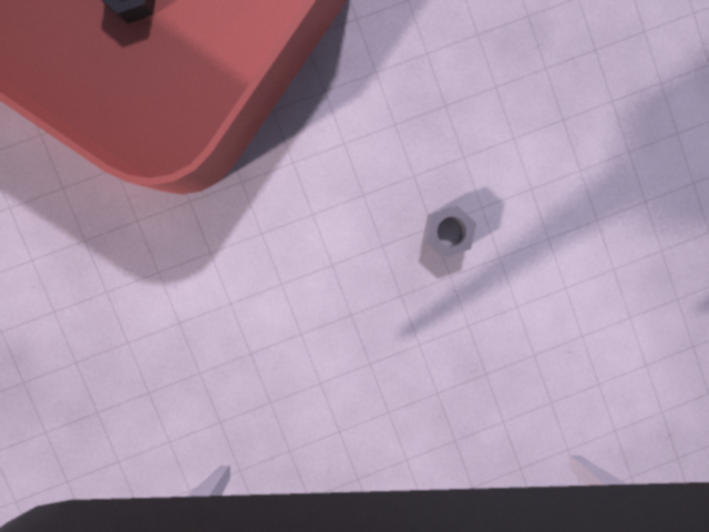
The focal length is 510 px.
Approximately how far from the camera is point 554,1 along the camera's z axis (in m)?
0.183

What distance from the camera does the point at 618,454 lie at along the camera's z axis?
0.638ft

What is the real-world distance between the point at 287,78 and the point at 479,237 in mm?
88

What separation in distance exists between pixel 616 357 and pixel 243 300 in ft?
0.466

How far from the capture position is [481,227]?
186 mm

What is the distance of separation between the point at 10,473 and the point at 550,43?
0.819 ft

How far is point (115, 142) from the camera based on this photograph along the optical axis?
17.4 centimetres

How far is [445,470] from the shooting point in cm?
19.1

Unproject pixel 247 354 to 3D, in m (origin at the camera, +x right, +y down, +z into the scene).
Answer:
(-0.039, 0.032, 0.184)

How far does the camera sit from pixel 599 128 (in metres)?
0.186

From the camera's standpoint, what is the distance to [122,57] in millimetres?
173

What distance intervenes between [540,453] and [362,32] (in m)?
0.169

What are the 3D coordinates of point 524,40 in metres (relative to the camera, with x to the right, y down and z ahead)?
(0.062, -0.082, 0.183)

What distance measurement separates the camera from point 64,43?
172 mm
